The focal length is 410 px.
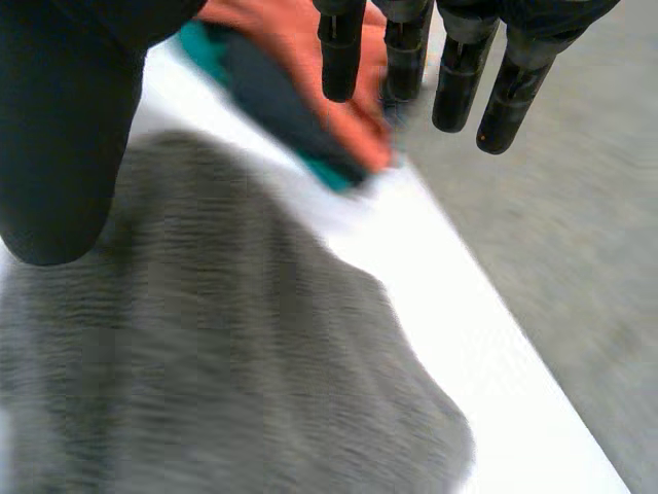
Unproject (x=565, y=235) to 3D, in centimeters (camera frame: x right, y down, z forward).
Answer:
(36.9, -1.3, 61.7)

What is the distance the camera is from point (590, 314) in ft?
1.88

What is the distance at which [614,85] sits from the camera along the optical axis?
61.4 centimetres

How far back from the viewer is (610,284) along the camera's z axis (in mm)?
564

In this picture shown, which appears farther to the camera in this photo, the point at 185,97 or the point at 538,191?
the point at 538,191

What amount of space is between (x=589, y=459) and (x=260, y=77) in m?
0.57

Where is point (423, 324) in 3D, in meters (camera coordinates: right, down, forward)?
(0.094, 0.078, 0.391)

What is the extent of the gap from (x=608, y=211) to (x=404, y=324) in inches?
16.61

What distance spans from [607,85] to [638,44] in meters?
0.07

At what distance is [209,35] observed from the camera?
420 mm

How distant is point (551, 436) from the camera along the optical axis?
0.43m

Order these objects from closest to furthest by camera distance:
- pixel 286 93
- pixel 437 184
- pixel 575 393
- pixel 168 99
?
1. pixel 168 99
2. pixel 286 93
3. pixel 575 393
4. pixel 437 184

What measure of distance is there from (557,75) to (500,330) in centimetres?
45.0

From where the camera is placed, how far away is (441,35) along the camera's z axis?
2.562ft

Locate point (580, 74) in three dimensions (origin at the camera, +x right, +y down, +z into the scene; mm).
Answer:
(415, -275, 653)

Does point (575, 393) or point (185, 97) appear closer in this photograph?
point (185, 97)

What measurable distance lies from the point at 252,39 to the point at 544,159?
1.666 ft

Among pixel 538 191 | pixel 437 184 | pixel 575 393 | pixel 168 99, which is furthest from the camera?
pixel 437 184

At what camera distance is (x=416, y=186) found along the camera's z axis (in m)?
0.76

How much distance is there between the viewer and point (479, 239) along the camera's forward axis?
0.71 meters

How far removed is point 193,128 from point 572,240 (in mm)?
562

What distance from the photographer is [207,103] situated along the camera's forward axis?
384 mm

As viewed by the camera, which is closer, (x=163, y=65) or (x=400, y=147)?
(x=163, y=65)
